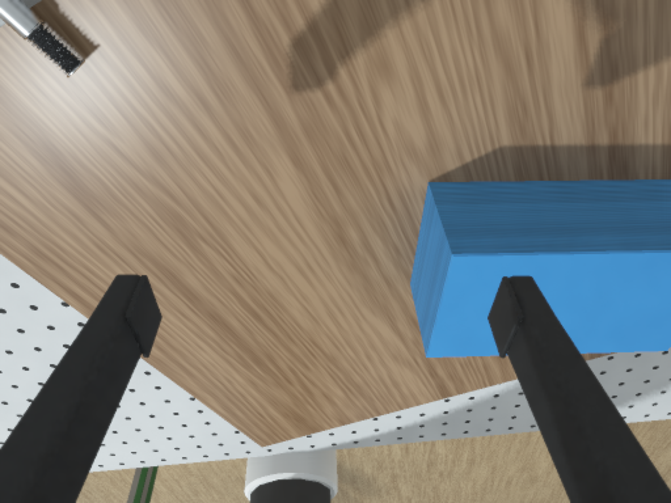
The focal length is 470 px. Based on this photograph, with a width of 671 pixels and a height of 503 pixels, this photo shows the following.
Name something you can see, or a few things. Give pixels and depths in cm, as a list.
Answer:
- box [555, 241]: 20.0 cm
- bolt [38, 34]: 16.9 cm

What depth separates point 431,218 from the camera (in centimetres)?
22.6

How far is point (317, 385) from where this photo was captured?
35.6 cm

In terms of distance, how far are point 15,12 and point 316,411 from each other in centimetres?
32.3

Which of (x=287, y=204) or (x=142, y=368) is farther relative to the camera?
(x=142, y=368)

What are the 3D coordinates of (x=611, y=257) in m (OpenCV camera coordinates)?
(0.117, 0.002, 0.198)

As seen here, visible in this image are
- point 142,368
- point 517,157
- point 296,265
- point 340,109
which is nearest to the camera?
point 340,109

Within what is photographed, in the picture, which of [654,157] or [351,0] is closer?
[351,0]

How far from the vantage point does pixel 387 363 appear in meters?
0.340

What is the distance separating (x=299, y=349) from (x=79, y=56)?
0.214 metres

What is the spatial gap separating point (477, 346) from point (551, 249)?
0.067 metres

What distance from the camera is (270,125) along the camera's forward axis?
0.208 metres

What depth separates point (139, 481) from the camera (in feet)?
4.178

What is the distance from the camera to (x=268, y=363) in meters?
0.333

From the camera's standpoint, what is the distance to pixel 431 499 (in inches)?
96.71

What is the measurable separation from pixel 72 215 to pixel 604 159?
0.267m

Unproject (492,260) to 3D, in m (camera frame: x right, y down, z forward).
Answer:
(0.066, 0.004, 0.196)

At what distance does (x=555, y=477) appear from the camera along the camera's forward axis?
7.615 ft
